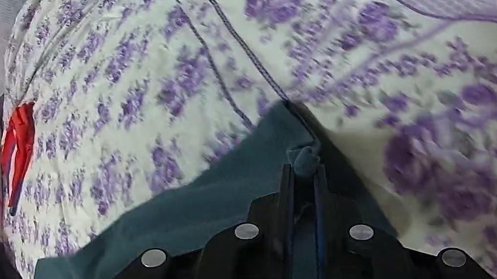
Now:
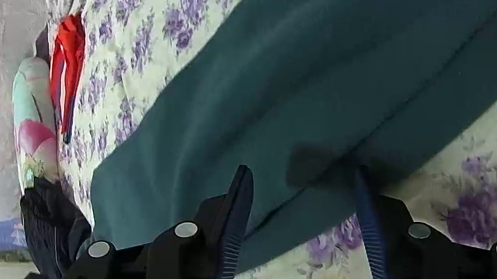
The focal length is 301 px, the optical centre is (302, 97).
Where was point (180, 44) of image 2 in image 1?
[100, 210]
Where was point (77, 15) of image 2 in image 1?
[30, 105]
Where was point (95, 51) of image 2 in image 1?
[42, 158]
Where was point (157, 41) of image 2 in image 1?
[86, 195]
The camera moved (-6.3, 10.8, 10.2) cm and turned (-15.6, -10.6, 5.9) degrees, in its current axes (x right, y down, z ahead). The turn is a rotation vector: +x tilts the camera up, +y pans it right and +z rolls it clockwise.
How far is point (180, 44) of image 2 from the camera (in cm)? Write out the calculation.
In image 1: (100, 210)
Lens distortion: too large to triangulate
Depth by eye ≈ 22.2 cm
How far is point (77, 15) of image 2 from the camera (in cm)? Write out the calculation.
In image 1: (30, 105)
Lens distortion: too large to triangulate
Depth by eye ≈ 49.3 cm
